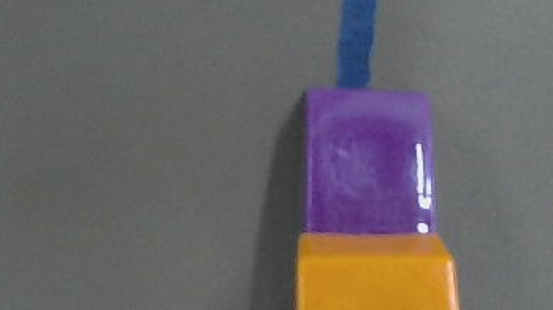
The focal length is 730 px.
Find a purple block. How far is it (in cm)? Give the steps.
Location: (369, 174)
Opposite edges: (307, 160), (432, 162)
Span in the image = √((432 - 307)² + (162 - 160)²) = 125 px
Real span ≈ 3.1 cm
Depth = focal length × real span / span in the image = 730 × 3.1 / 125 = 18.1 cm
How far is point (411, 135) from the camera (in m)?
0.179
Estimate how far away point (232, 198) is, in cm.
20.3
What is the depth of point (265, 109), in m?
0.204
